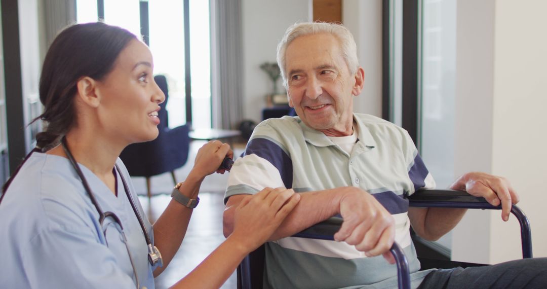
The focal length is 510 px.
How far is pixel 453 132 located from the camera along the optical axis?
2.62m

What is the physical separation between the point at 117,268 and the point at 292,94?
77cm

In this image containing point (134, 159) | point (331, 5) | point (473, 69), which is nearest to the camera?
point (473, 69)

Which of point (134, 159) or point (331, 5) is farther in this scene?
point (134, 159)

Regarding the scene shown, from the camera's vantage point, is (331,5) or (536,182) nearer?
(536,182)

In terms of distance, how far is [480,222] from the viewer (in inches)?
84.7

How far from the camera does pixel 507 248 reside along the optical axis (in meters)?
2.13

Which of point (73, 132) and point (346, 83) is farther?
point (346, 83)

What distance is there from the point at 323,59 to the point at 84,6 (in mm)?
8421

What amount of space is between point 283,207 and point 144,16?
858 centimetres

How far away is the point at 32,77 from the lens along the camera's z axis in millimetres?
7117

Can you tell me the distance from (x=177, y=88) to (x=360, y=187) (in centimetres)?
836

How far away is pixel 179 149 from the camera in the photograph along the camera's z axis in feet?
16.3

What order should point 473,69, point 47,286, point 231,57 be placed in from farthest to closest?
point 231,57, point 473,69, point 47,286

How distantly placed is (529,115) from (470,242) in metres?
0.59

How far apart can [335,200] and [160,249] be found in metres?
0.58

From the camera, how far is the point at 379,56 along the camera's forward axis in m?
3.28

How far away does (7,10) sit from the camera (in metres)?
3.57

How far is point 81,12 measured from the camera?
29.1 feet

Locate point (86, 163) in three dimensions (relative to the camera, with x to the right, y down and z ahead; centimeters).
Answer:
(-41, 4, 111)

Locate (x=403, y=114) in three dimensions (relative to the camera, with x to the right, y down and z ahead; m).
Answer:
(0.77, -0.18, 3.04)

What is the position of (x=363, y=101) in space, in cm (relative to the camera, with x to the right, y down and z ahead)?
(58, -28, 329)

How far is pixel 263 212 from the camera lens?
107 cm
